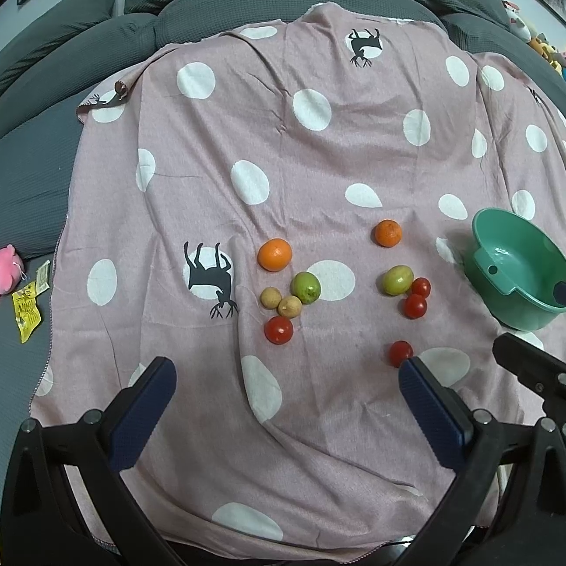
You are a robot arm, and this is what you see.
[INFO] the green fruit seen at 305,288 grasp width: 3.7 centimetres
